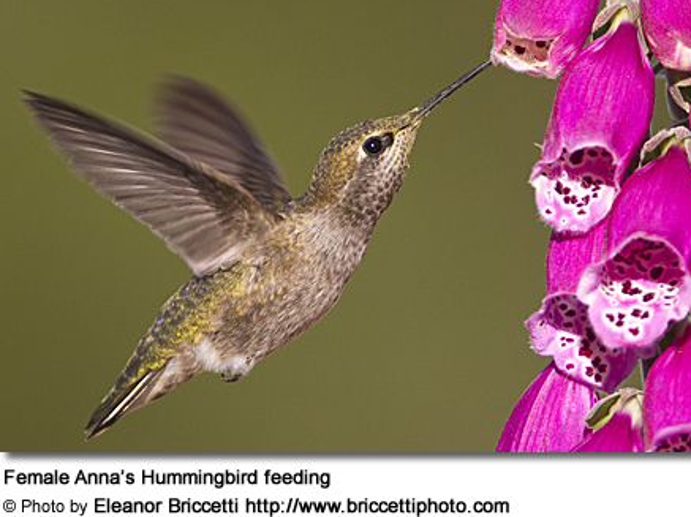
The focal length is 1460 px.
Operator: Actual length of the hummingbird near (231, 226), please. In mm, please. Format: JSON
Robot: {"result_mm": 103}
